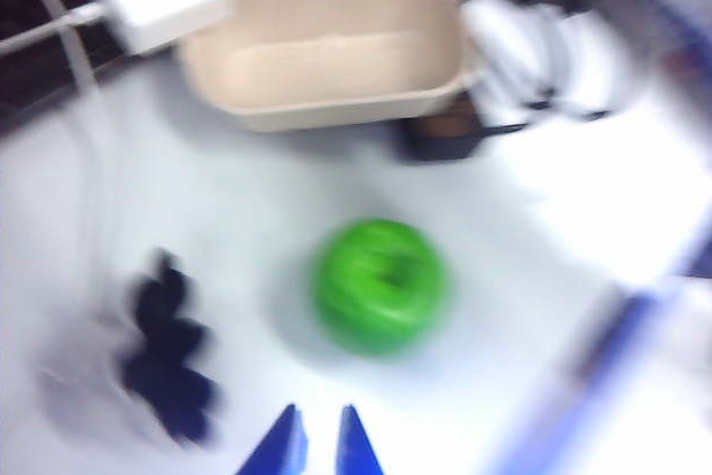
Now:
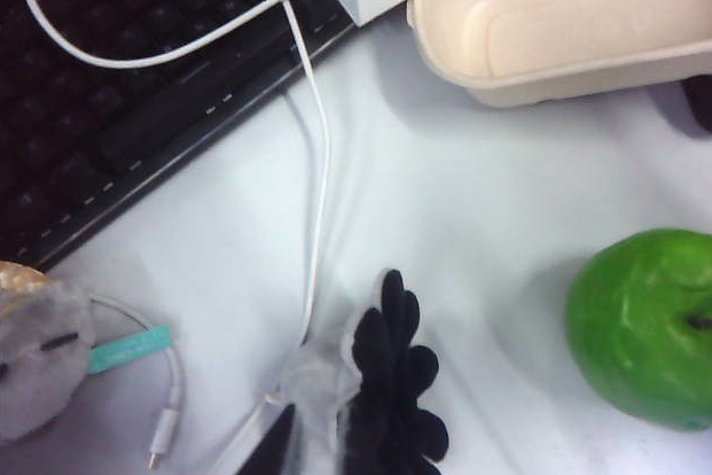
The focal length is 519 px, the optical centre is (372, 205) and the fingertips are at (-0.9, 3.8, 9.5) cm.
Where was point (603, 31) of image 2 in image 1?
[335, 80]
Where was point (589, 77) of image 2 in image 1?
[325, 113]
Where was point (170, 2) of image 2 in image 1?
out of view
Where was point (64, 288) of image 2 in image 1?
out of view
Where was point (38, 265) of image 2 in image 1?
out of view
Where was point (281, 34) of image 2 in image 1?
[60, 55]
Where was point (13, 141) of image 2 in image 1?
out of view
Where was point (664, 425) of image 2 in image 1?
[372, 356]
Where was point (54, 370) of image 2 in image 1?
out of view
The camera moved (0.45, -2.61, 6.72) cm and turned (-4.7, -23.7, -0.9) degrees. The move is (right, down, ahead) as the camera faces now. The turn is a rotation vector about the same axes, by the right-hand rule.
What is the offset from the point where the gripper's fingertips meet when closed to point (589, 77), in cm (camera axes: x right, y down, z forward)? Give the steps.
Same point in image 1: (325, 113)
Lens distortion: small
Without the rotation = (325, 113) rotated by (4.7, 23.7, 0.9) degrees = (549, 63)
Shift in x = 549 - 589 = -40 px
Pixels from centre = 549 - 372 = 177 px
Depth = (focal length * move right - pixels from centre * move ahead) / shift = (519 * 0.45 - 177 * 6.72) / (-40) = (233.55 - 1189.44) / (-40) = -955.89 / (-40) = 23.9 cm
Right of the camera = (x - centre x) * depth / focal length = (589 - 372) * 23.9 / 519 = 10.0 cm
Down from the camera = (y - centre y) * depth / focal length = (77 - 205) * 23.9 / 519 = -5.9 cm
From the fingertips = (right, down, depth) - fingertips = (10.0, -5.9, 23.9) - (-0.9, 3.8, 9.5) = (10.9, -9.7, 14.4) cm
Would the fingertips close on that exact spot? no
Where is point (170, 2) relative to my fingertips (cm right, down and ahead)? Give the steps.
Same point in image 1: out of view, so can't triangulate
Depth by eye: about 26.1 cm
Right of the camera = (x - centre x) * depth / focal length = (170 - 372) * 26.1 / 519 = -10.2 cm
Down from the camera = (y - centre y) * depth / focal length = (2 - 205) * 26.1 / 519 = -10.2 cm
From the fingertips = (right, down, depth) - fingertips = (-10.2, -10.2, 26.1) - (-0.9, 3.8, 9.5) = (-9.3, -14.0, 16.6) cm
Would the fingertips close on that exact spot? no
